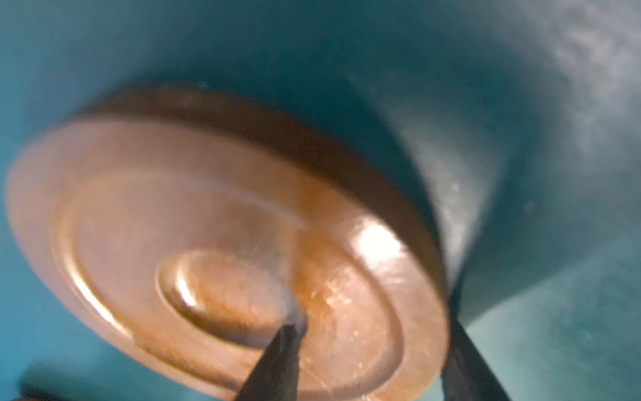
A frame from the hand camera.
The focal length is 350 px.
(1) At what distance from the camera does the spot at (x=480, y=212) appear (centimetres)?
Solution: about 6.8 cm
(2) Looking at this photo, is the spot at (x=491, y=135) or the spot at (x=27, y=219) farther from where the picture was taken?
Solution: the spot at (x=27, y=219)
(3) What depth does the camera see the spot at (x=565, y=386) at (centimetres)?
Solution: about 10.2 cm
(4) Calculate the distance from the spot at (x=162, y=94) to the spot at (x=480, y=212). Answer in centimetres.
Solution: about 6.6 cm
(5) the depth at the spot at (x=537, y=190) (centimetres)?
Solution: about 6.2 cm
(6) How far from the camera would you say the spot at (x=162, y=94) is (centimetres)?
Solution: about 6.8 cm
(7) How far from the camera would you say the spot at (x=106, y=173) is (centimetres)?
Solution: about 7.5 cm
